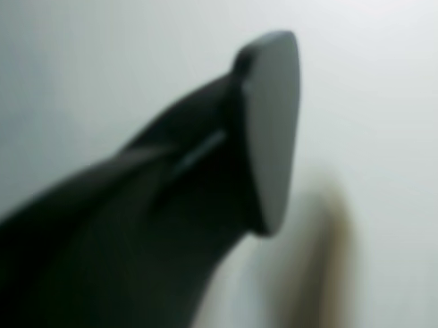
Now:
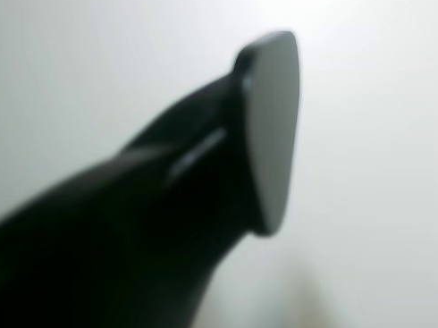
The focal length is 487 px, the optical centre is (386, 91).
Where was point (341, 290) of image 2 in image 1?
out of view
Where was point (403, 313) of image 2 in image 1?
out of view
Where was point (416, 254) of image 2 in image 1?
out of view
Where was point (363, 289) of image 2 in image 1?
out of view
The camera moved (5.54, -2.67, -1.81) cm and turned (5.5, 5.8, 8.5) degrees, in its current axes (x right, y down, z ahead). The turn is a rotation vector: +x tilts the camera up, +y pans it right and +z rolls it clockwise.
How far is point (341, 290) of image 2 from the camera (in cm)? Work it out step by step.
Match in image 1: out of view, so can't triangulate
Estimated depth ≈ 22.1 cm
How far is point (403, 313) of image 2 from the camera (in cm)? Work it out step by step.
Match in image 1: out of view, so can't triangulate
Estimated depth ≈ 22.7 cm
